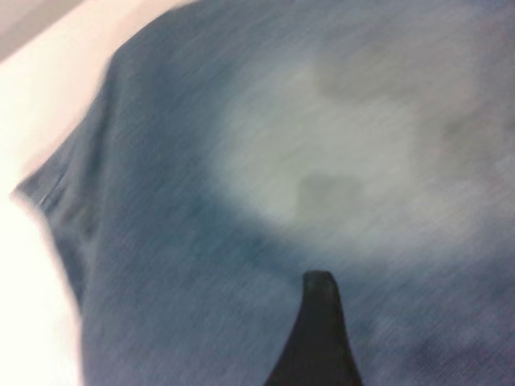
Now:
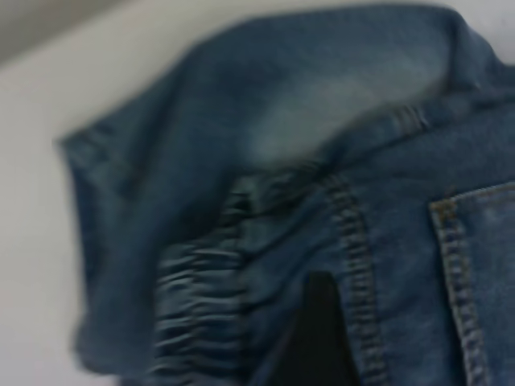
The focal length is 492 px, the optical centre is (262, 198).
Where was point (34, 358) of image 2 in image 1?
out of view
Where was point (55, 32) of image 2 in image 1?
[29, 28]
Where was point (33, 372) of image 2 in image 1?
out of view
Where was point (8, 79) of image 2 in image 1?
out of view
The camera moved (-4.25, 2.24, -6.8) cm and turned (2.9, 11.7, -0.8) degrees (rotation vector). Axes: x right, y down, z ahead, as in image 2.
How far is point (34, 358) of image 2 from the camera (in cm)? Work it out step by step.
Match in image 1: out of view, so can't triangulate
Depth by eye: about 30.7 cm
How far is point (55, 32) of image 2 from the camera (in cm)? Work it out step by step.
Match in image 1: (29, 28)
Lens distortion: small
Corrected for the turn = (29, 28) rotated by (-2.9, -11.7, 0.8) degrees = (-101, 31)
Disparity in x = -101 - 55 = -156 px
Pixels from centre = -101 - 262 = -363 px
Depth = (focal length * move right - pixels from centre * move ahead) / disparity = (492 * (-4.25) - (-363) * (-6.8)) / (-156) = (-2091 - 2468.4) / (-156) = -4559.4 / (-156) = 29.2 cm
